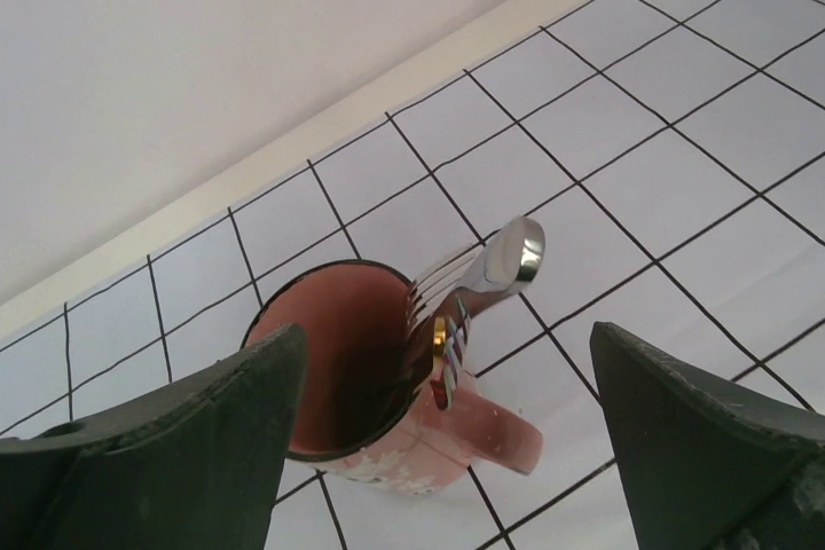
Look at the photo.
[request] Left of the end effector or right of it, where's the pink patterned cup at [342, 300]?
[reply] left
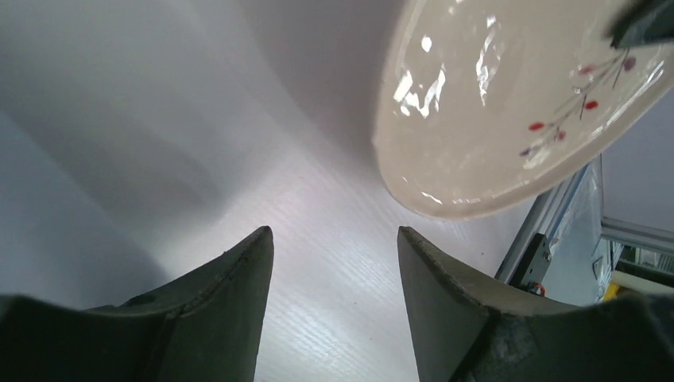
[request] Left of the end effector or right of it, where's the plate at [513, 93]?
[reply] right
